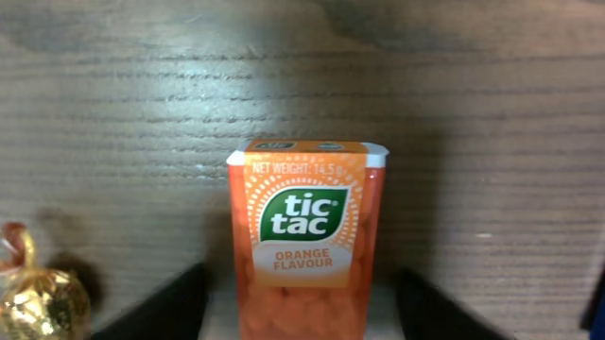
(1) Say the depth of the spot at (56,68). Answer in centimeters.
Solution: 8 cm from the camera.
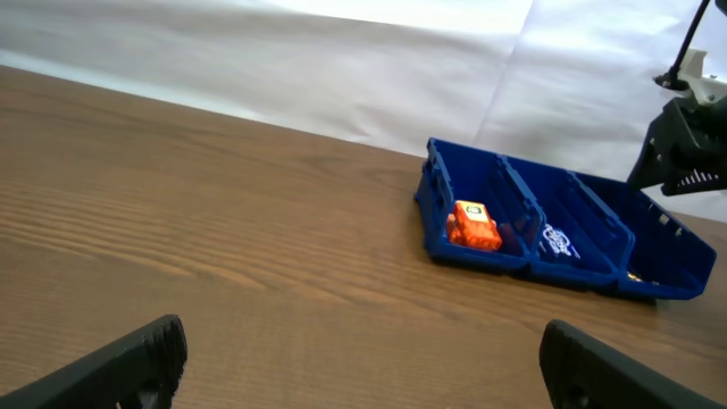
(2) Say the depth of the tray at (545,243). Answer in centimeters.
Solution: 40 cm from the camera.
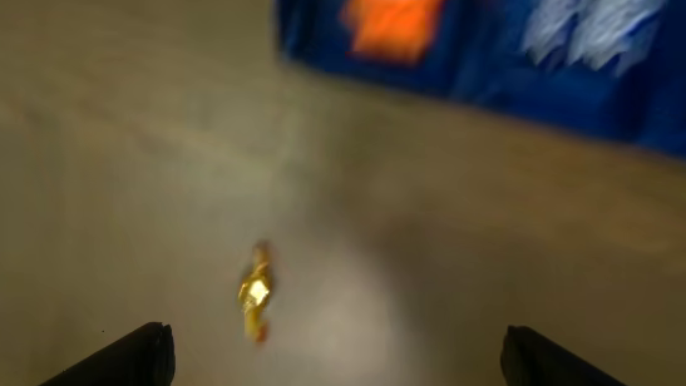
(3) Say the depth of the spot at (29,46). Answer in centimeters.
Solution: 24 cm from the camera.
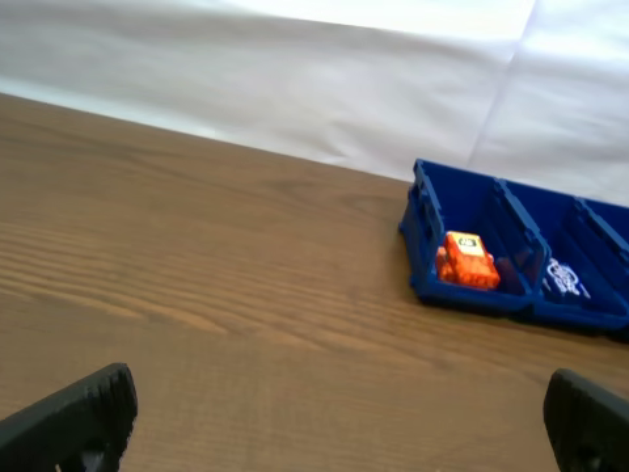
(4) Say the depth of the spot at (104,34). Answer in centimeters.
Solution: 58 cm from the camera.
